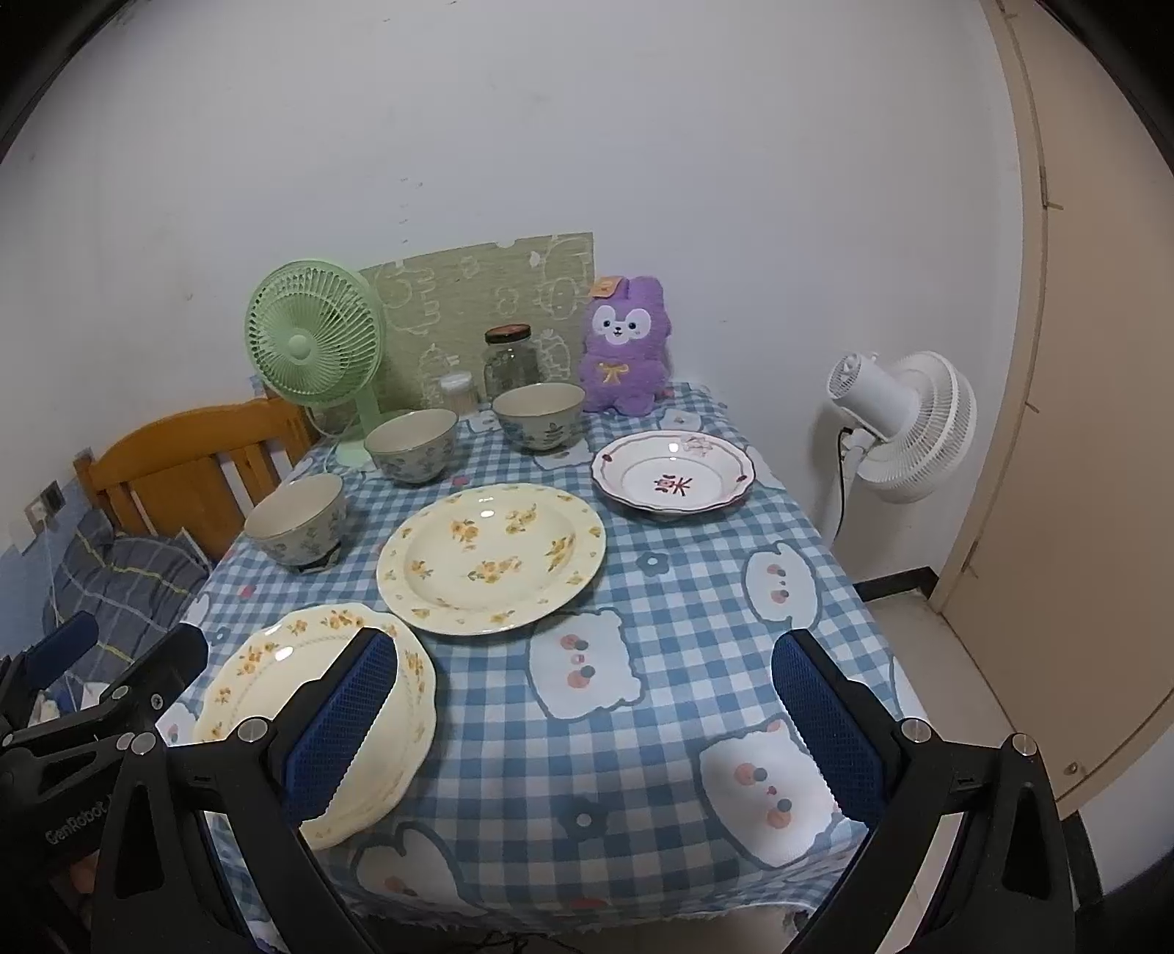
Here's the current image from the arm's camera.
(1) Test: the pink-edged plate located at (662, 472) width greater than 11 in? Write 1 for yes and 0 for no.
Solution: 0
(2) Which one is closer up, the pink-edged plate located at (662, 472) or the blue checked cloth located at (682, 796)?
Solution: blue checked cloth
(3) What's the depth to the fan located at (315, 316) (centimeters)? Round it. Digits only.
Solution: 46
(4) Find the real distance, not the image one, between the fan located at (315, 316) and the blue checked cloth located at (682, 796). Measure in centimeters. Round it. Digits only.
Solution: 62
